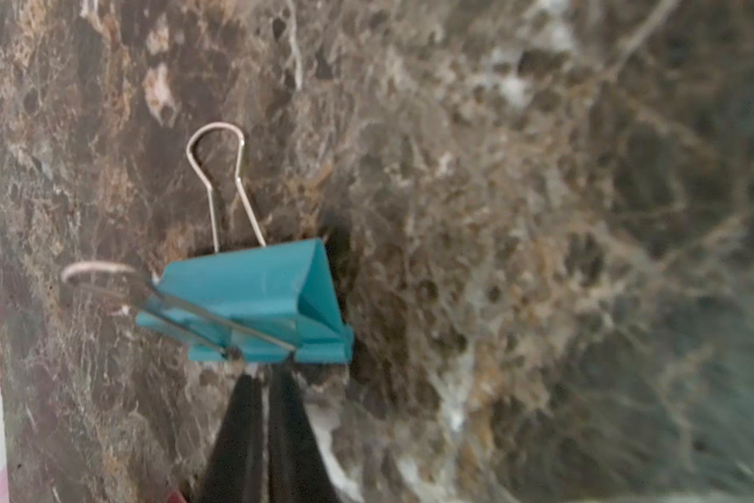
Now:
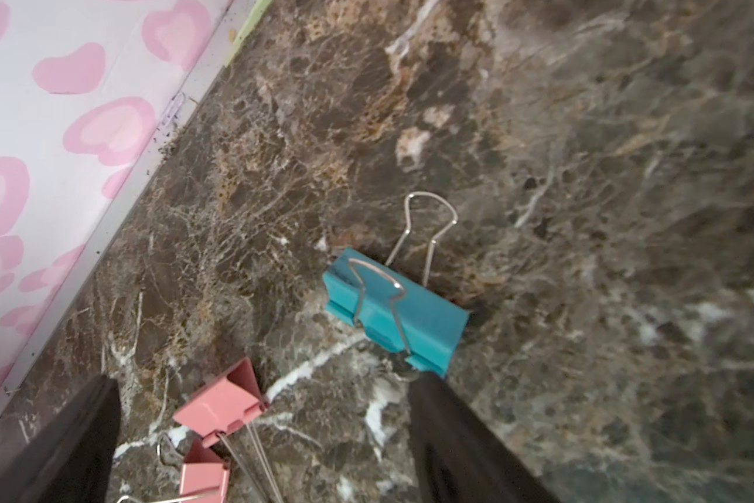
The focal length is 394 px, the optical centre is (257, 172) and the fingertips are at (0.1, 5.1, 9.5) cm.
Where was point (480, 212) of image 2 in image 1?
[258, 105]
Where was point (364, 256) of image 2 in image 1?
[192, 260]
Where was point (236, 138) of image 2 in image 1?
[30, 230]
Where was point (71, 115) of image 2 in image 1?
out of view
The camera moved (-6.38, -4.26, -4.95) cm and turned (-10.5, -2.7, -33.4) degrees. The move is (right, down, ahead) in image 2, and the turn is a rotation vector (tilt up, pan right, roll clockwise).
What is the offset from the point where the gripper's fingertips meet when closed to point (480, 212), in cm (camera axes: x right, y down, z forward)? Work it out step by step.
Same point in image 1: (258, 105)
Lens distortion: small
With the camera's turn undone = (258, 105) rotated by (10.5, 2.7, 33.4) degrees = (336, 49)
Disparity in y = 49 − 212 = -163 px
Pixels from centre = 49 − 172 = -123 px
Depth = (focal length × move down − pixels from centre × move ahead) / disparity = (394 × (-4.26) − (-123) × (-4.95)) / (-163) = (-1678.44 − 608.85) / (-163) = -2287.29 / (-163) = 14.0 cm
Right of the camera = (x − centre x) × depth / focal length = (480 − 257) × 14.0 / 394 = 7.9 cm
Down from the camera = (y − centre y) × depth / focal length = (212 − 172) × 14.0 / 394 = 1.4 cm
Offset = (right, down, depth) − fingertips = (7.9, 1.4, 14.0) − (0.1, 5.1, 9.5) = (7.8, -3.7, 4.5) cm
Between the fingers? no
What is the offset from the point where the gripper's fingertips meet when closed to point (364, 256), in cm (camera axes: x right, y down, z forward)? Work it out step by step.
Same point in image 1: (192, 260)
Lens distortion: small
With the camera's turn undone = (192, 260) rotated by (10.5, 2.7, 33.4) degrees = (194, 146)
Disparity in x = 194 − 364 = -170 px
Pixels from centre = 194 − 257 = -63 px
Depth = (focal length × move right − pixels from centre × move ahead) / disparity = (394 × (-6.38) − (-63) × (-4.95)) / (-170) = (-2513.72 − 311.85) / (-170) = -2825.57 / (-170) = 16.6 cm
Right of the camera ≈ 4.5 cm
Down from the camera ≈ 3.3 cm
Offset = (right, down, depth) − fingertips = (4.5, 3.3, 16.6) − (0.1, 5.1, 9.5) = (4.4, -1.8, 7.1) cm
Between the fingers? no
